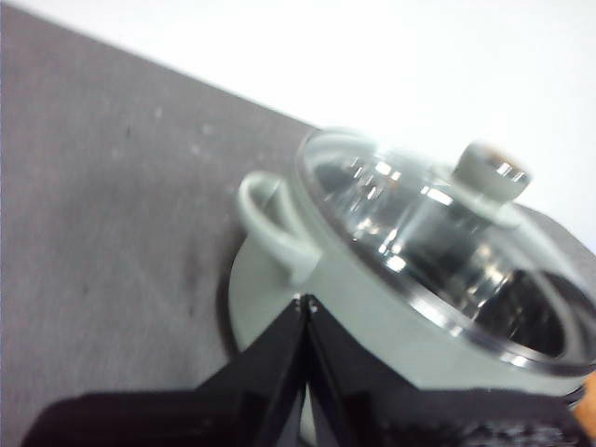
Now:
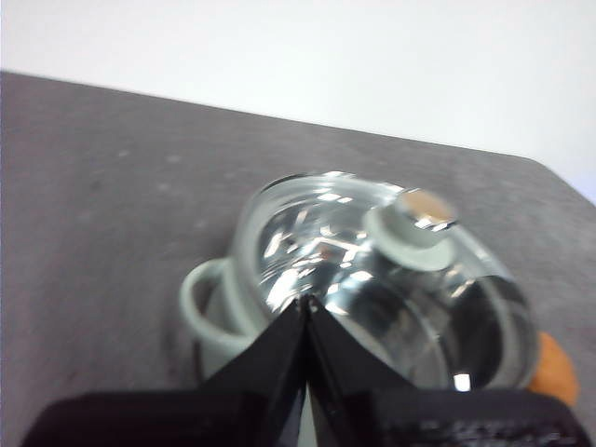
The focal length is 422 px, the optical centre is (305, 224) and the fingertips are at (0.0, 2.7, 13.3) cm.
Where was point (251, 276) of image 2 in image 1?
[314, 187]
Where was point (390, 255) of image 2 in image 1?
[462, 200]
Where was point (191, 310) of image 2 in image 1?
[250, 205]
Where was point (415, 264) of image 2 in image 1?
[488, 212]
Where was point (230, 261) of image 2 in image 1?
[285, 181]
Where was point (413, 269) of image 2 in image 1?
[484, 217]
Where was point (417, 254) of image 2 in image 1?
[490, 205]
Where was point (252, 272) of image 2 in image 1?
[315, 185]
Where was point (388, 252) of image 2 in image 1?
[460, 197]
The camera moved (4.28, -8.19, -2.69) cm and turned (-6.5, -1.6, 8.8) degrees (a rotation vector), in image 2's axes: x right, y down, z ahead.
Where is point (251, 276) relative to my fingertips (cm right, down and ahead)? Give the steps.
Match in image 1: (314, 187)
Lens distortion: small
Without the rotation = (314, 187) rotated by (6.5, 1.6, -8.8) degrees = (316, 136)
Parallax in y = 136 − 276 = -140 px
Pixels from centre = 136 − 224 = -88 px
Depth = (focal length × move down − pixels from centre × move ahead) ÷ parallax = (422 × (-8.19) − (-88) × (-2.69)) ÷ (-140) = (-3456.18 − 236.72) ÷ (-140) = -3692.9 ÷ (-140) = 26.4 cm
Right of the camera = (x − centre x) × depth ÷ focal length = (251 − 305) × 26.4 ÷ 422 = -3.4 cm
Down from the camera = (y − centre y) × depth ÷ focal length = (276 − 224) × 26.4 ÷ 422 = 3.3 cm
From the fingertips = (right, down, depth) − fingertips = (-3.4, 3.3, 26.4) − (0.0, 2.7, 13.3) = (-3.4, 0.6, 13.1) cm
Between the fingers? no
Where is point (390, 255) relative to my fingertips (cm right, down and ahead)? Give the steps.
Match in image 1: (462, 200)
Lens distortion: small
Without the rotation = (462, 200) rotated by (6.5, 1.6, -8.8) degrees = (469, 126)
Parallax in y = 126 − 255 = -129 px
Pixels from centre = 126 − 224 = -98 px
Depth = (focal length × move down − pixels from centre × move ahead) ÷ parallax = (422 × (-8.19) − (-98) × (-2.69)) ÷ (-129) = (-3456.18 − 263.62) ÷ (-129) = -3719.8 ÷ (-129) = 28.8 cm
Right of the camera = (x − centre x) × depth ÷ focal length = (390 − 305) × 28.8 ÷ 422 = 5.8 cm
Down from the camera = (y − centre y) × depth ÷ focal length = (255 − 224) × 28.8 ÷ 422 = 2.1 cm
From the fingertips = (right, down, depth) − fingertips = (5.8, 2.1, 28.8) − (0.0, 2.7, 13.3) = (5.8, -0.6, 15.5) cm
Between the fingers? no
